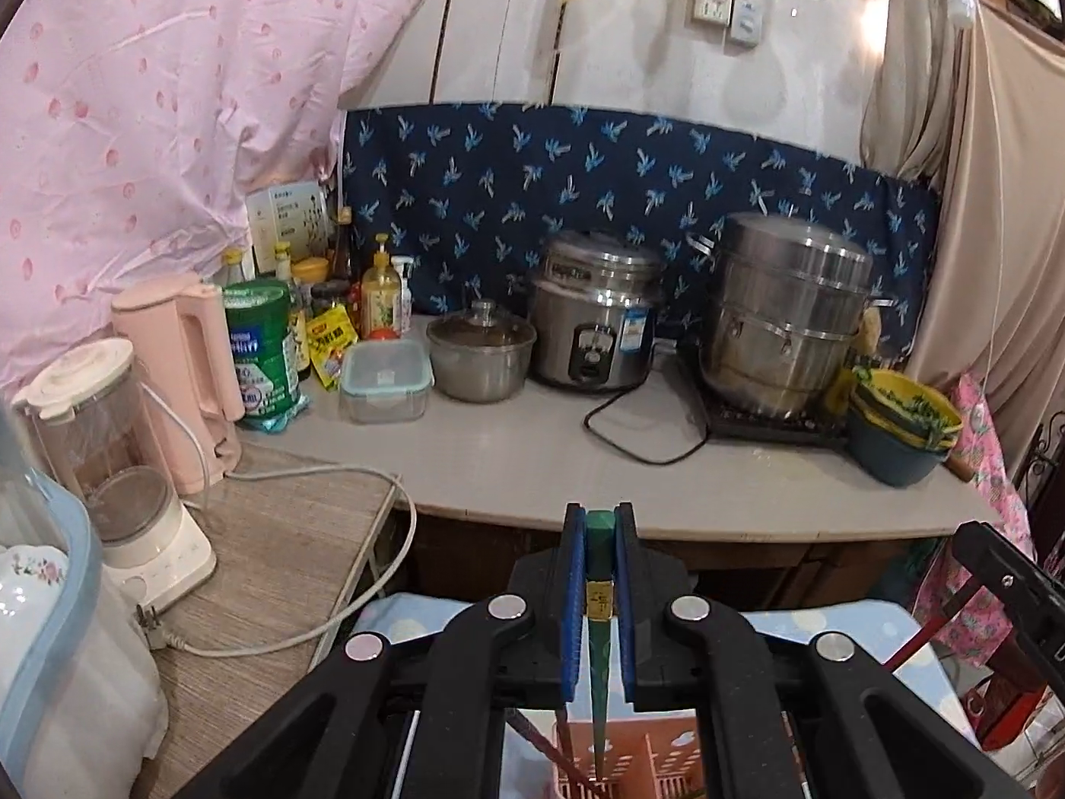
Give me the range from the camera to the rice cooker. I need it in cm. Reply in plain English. The depth is 77.1 cm.
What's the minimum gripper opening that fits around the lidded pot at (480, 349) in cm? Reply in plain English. 17.3 cm or so.
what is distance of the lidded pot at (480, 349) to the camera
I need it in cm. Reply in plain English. That's 71.9 cm.
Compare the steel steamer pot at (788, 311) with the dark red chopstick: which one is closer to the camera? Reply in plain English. The dark red chopstick.
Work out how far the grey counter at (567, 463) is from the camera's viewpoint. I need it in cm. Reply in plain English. The camera is 65.8 cm from the grey counter.
